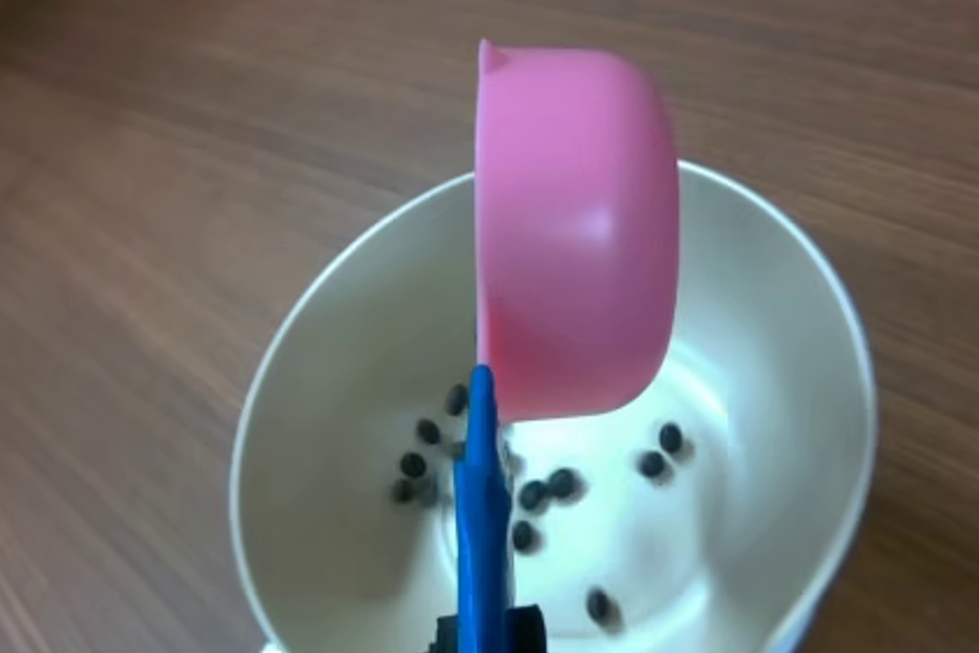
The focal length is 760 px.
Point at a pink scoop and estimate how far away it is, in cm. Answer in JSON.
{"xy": [575, 147], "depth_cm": 11.9}
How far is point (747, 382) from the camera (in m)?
0.23
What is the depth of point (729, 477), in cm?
22.6
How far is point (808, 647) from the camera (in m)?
0.24
